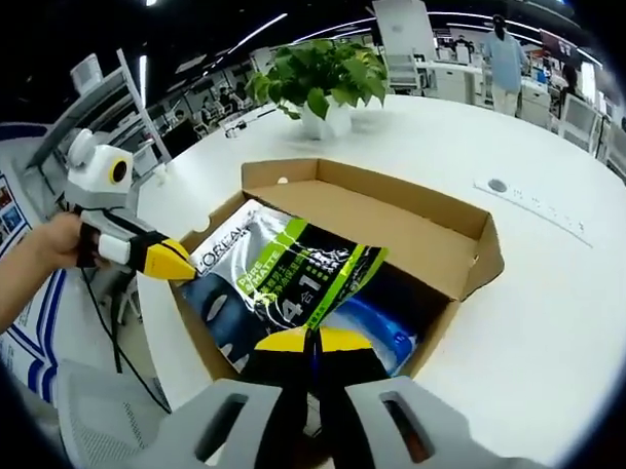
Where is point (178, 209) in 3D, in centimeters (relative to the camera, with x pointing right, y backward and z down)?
(-40.2, -55.7, -7.3)

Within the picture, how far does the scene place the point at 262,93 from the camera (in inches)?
18.86

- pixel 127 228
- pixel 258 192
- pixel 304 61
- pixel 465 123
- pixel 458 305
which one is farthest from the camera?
pixel 465 123

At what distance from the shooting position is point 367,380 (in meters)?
0.061

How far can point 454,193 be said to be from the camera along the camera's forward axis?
299 mm

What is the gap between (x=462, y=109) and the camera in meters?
0.552

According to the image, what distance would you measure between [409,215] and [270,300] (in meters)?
0.211

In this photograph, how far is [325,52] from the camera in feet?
1.203

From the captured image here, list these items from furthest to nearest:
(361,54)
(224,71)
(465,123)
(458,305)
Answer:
1. (224,71)
2. (465,123)
3. (361,54)
4. (458,305)

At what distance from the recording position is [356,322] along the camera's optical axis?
169 millimetres

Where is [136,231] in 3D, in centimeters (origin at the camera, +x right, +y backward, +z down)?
(-18.4, -17.1, -0.3)

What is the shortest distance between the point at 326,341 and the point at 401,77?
3346mm

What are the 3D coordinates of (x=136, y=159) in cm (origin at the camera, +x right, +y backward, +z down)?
(-170.2, -147.6, -71.8)

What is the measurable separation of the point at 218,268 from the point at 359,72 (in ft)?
1.590

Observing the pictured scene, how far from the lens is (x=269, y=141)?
713mm

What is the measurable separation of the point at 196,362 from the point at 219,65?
270.40 inches

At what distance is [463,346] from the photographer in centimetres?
15.6

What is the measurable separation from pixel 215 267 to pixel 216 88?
655.0 centimetres

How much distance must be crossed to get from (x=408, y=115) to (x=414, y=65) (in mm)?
2606

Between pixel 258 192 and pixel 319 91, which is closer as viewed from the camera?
pixel 258 192

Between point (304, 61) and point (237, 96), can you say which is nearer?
point (304, 61)

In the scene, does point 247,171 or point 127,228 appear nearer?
point 127,228

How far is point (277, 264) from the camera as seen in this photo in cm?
16.1
